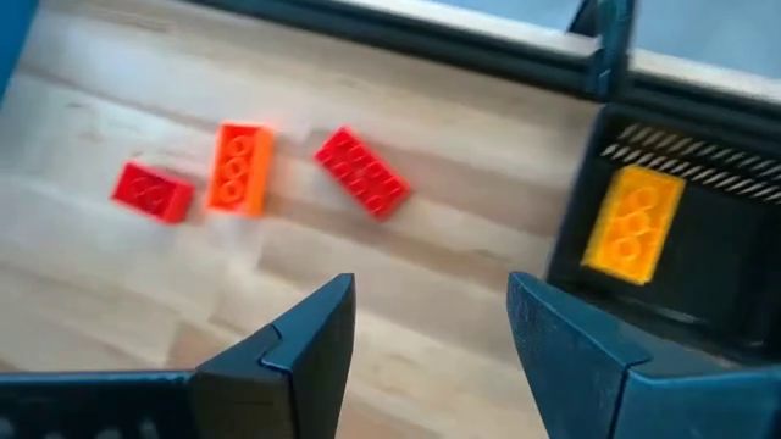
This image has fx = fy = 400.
- side shift to align with the yellow block at 630,226: 13.1 centimeters to the right
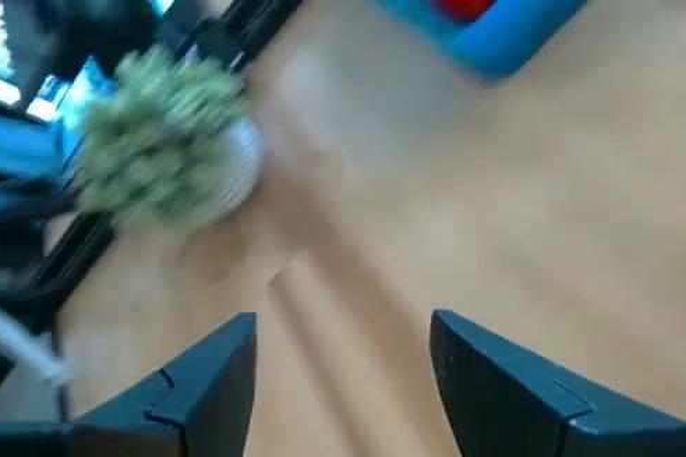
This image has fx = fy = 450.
- side shift to align with the green plant ball at 165,133: 11.1 centimeters to the left
